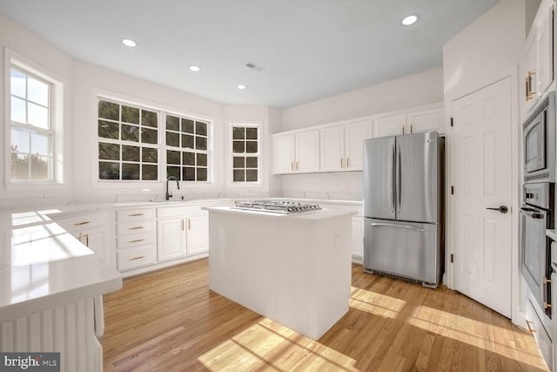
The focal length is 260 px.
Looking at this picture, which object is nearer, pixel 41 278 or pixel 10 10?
pixel 41 278

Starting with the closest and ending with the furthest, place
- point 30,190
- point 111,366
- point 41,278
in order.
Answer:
point 41,278 < point 111,366 < point 30,190

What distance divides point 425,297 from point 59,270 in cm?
299

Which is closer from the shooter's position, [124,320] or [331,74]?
[124,320]

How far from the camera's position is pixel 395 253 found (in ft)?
10.2

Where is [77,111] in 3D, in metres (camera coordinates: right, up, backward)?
(-2.60, 0.97, -3.31)

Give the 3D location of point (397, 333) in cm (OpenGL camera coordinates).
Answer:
(92, -114, -198)

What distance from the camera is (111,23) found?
2.50 meters

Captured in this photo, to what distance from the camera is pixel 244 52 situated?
122 inches

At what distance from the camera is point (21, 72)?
2.73 m

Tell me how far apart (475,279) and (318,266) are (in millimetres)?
1766

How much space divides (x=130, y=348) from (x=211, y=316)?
2.10 ft

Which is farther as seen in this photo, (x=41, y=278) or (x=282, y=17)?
(x=282, y=17)

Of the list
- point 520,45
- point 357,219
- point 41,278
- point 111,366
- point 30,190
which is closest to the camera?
point 41,278

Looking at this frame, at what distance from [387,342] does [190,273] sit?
2478 millimetres

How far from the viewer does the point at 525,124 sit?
6.47ft

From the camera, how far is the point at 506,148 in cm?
222

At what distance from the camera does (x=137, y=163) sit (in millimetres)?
3990

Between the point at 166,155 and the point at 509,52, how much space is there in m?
4.44

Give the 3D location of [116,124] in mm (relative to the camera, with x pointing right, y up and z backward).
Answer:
(-2382, 907, -3766)

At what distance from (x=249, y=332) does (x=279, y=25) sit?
2.81 metres

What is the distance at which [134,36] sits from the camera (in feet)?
8.91

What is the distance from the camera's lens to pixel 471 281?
255cm
